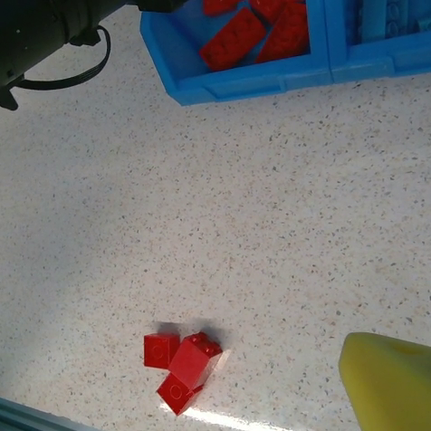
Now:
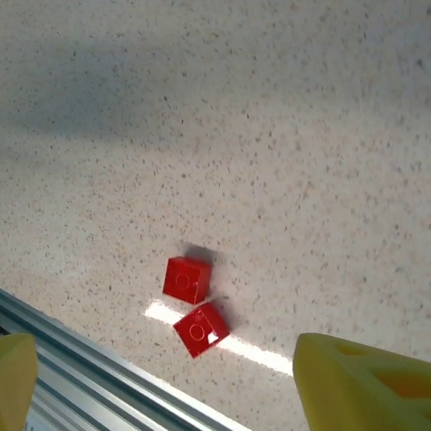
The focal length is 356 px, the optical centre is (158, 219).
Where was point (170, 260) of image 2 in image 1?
[145, 337]
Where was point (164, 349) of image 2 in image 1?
[156, 418]
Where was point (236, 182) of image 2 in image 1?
[183, 267]
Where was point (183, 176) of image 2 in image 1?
[145, 270]
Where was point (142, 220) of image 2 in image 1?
[121, 311]
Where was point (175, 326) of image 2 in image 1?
[158, 391]
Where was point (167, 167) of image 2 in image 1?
[133, 266]
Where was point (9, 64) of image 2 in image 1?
[4, 210]
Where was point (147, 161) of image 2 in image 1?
[117, 265]
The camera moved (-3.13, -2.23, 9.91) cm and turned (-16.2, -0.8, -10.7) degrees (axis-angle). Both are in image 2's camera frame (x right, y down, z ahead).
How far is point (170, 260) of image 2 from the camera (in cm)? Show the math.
In image 1: (145, 337)
Lens distortion: small
With the camera's turn undone = (145, 337) rotated by (16.2, 0.8, 10.7) degrees = (139, 229)
Disparity in x = 139 - 170 = -31 px
Pixels from centre = 139 - 158 = -19 px
Depth = (focal length · move right - pixels from centre · move ahead) / disparity = (356 · (-3.13) - (-19) · 9.91) / (-31) = (-1114.28 - (-188.29)) / (-31) = -925.99 / (-31) = 29.9 cm
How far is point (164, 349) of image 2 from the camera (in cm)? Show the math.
In image 1: (156, 418)
Lens distortion: small
With the camera's turn undone = (156, 418) rotated by (16.2, 0.8, 10.7) degrees = (137, 299)
Disparity in y = 299 - 349 = -50 px
Pixels from centre = 299 - 219 = 80 px
Depth = (focal length · move down - pixels from centre · move ahead) / disparity = (356 · (-2.23) - 80 · 9.91) / (-50) = (-793.88 - 792.8) / (-50) = -1586.68 / (-50) = 31.7 cm
